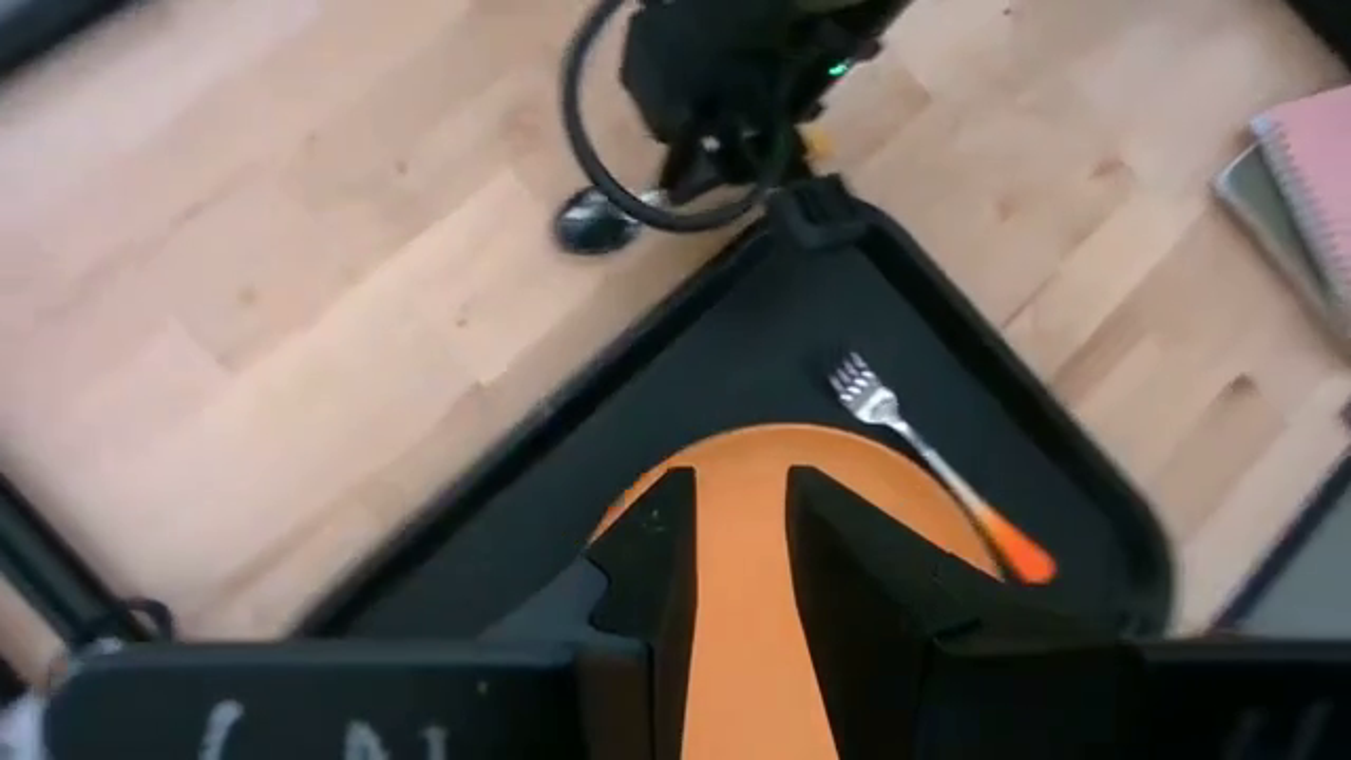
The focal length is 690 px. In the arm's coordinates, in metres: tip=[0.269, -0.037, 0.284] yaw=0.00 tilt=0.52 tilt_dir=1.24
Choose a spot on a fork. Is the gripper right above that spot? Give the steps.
Fork: pixel (870, 402)
Spot straight below the gripper: (606, 490)
Offset right in the picture ≈ 0.160 m
Offset up in the picture ≈ 0.053 m
Picture right, in the arm's axes = (cos(yaw), sin(yaw)) = (cos(0.00), sin(0.00)) = (1.000, 0.000)
Picture up, in the arm's axes = (-sin(yaw), cos(yaw)) = (0.000, 1.000)
Move = offset right × picture right + offset up × picture up = 0.160 × (1.000, 0.000) + 0.053 × (0.000, 1.000) = (0.160, 0.053) m
Target = tip + move = (0.269, -0.037) + (0.160, 0.053) = (0.429, 0.016) m
Length of the move = √(0.160² + 0.053²) = 0.169 m
Lined up (within 0.02 m)? 0.169 ≥ 0.02, so no
